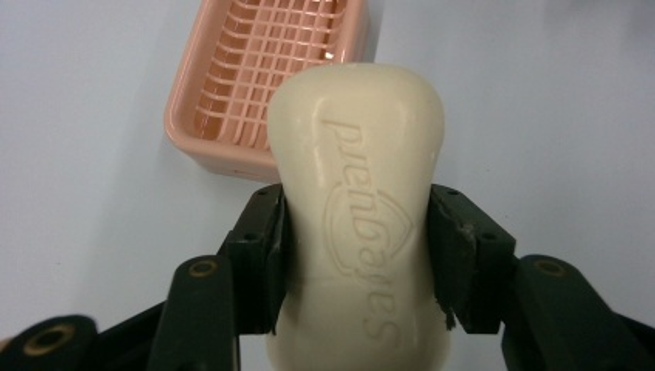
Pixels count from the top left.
* **the dish at pixel (263, 85) camera depth (centimetres):** 17.9
* **depth of pixel (312, 96) (centimetres):** 8.5
* **pixel (237, 175) z-depth (centimetres):** 18.6
* **Euclidean distance pixel (408, 345) to the dish at pixel (263, 85) (centimetres):** 14.5
* **lens-to-pixel (629, 112) distance (centimetres):** 18.0
* **pixel (481, 353) depth (centimetres):** 15.8
* **range to pixel (408, 345) (centimetres):** 7.9
